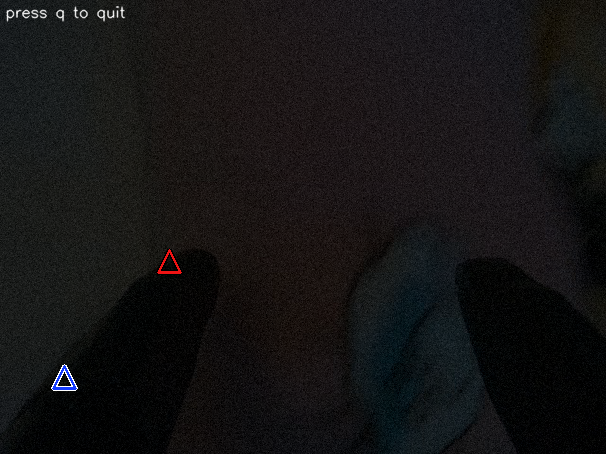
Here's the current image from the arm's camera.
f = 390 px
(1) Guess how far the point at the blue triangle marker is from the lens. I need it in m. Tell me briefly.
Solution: I'd estimate 0.06 metres.
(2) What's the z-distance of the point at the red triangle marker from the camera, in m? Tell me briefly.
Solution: Roughly 0.09 metres from the viewpoint.
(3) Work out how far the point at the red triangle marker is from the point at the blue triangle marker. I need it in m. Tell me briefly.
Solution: Just about 0.03 metres.
